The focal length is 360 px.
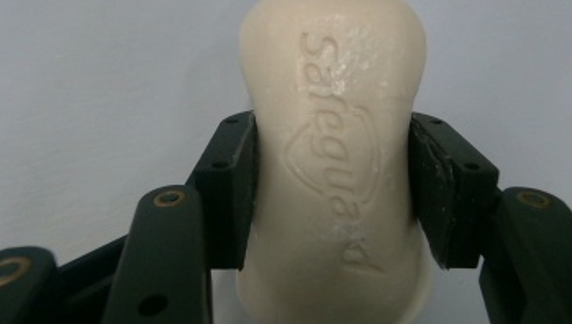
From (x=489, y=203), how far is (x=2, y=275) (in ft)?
0.284

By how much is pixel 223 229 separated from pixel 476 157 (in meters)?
0.056

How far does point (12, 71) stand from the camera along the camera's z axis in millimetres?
120

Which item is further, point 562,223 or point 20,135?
point 20,135

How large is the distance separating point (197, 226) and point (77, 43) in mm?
93

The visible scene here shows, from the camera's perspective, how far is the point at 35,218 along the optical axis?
0.118m

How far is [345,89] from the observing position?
0.264 ft

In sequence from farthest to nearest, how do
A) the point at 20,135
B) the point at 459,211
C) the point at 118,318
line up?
the point at 20,135 > the point at 459,211 > the point at 118,318

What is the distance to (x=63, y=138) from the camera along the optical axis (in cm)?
11.9

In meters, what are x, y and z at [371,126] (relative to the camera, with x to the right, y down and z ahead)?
(0.020, -0.008, 0.081)

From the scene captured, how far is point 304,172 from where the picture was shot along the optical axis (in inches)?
3.24

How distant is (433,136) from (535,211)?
0.091 ft

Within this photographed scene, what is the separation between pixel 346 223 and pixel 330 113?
2.5 centimetres

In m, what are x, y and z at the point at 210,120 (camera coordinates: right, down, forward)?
(-0.025, -0.014, 0.121)

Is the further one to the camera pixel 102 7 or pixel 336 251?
pixel 102 7

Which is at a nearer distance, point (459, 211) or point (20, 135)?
point (459, 211)

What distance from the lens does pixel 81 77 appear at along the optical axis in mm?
120

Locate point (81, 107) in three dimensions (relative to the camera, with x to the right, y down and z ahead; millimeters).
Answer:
(-67, -18, 120)

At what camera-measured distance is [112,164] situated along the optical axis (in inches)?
4.70

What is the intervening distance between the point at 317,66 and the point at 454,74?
0.230 ft

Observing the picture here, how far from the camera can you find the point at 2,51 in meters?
0.120

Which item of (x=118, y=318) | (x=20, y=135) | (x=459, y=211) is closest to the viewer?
(x=118, y=318)

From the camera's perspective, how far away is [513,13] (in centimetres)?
12.7
